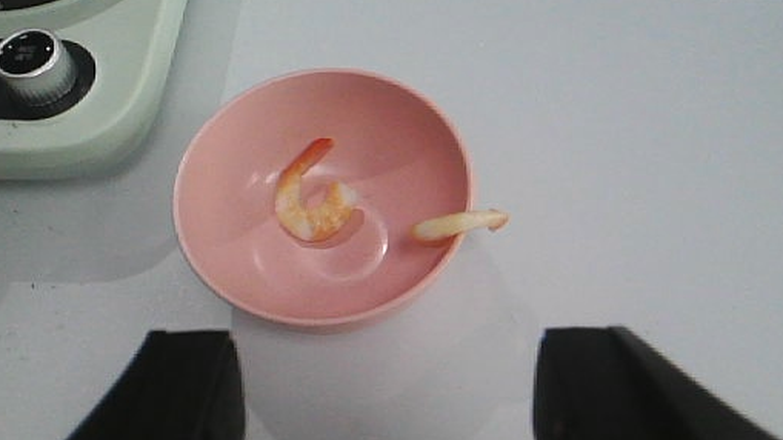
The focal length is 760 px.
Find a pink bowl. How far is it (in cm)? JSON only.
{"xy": [400, 154], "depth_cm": 38.9}
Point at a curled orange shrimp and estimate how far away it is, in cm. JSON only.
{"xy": [308, 223], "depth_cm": 38.6}
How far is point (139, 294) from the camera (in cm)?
38.2
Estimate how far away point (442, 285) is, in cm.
37.9
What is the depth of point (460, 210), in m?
0.342
